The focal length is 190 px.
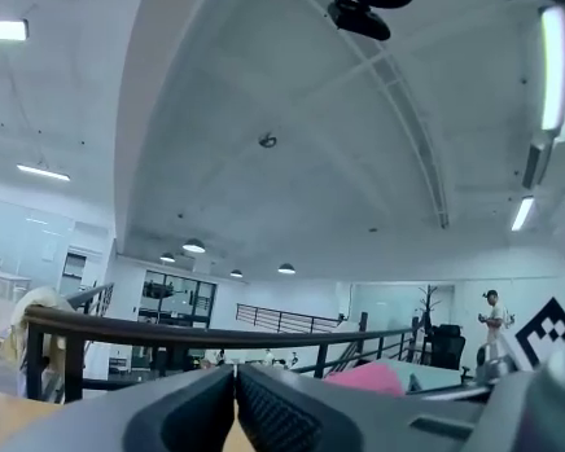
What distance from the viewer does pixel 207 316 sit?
20.448 feet

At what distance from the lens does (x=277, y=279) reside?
6.897 metres

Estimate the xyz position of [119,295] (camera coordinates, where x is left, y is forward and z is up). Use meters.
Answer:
(4.891, 4.320, -1.992)

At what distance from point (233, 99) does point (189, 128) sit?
2.706 feet

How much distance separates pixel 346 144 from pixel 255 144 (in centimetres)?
131.6

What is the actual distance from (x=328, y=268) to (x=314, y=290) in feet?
3.688

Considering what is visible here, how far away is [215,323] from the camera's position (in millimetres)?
6175

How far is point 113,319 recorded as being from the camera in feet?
1.396

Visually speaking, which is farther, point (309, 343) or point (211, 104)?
point (211, 104)

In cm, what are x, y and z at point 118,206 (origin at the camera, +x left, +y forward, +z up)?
(219.1, 210.6, 37.6)

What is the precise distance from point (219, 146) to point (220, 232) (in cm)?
304.7

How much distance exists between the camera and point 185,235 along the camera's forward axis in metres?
5.600

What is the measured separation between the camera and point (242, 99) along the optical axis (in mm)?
2281

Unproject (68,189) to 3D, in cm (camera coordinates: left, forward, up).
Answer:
(508.1, 306.1, 124.5)

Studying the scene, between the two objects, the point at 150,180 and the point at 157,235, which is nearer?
the point at 150,180

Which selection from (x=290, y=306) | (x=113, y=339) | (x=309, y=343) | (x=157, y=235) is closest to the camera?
(x=113, y=339)

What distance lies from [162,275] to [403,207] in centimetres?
696.3

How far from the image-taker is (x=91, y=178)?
328.0cm

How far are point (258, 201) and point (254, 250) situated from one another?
260.2cm

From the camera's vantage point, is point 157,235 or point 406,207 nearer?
point 406,207

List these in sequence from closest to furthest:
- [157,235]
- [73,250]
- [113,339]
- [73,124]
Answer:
1. [113,339]
2. [73,124]
3. [73,250]
4. [157,235]

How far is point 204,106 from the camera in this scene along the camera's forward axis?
2313mm

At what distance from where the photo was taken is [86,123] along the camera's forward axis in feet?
7.106
